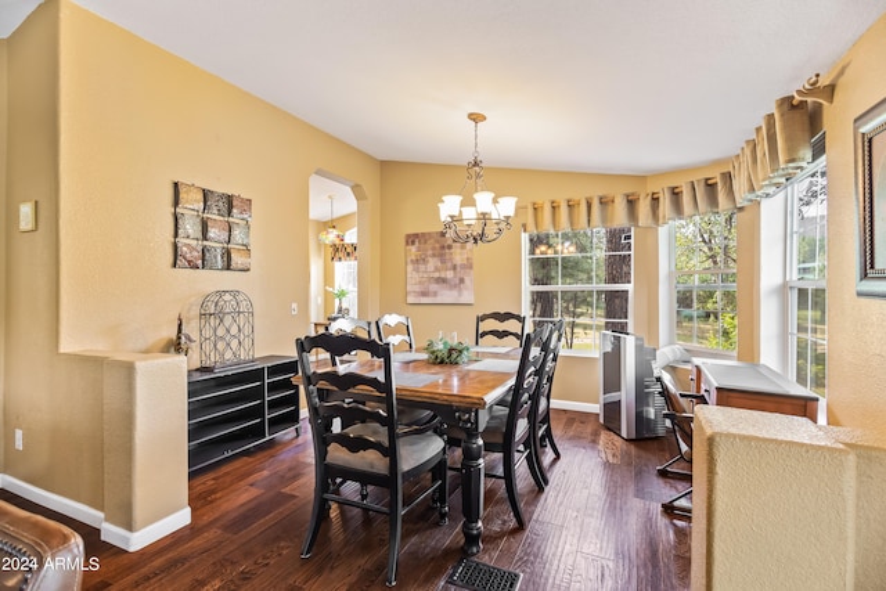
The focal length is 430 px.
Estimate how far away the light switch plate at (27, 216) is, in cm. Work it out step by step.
Endpoints: (27, 201), (27, 232)
True size ≈ 18.1 cm
Apparent size = 232 - 201 = 31 px
Depth = focal length * true size / apparent size = 430 * 18.1 / 31 = 251.1 cm
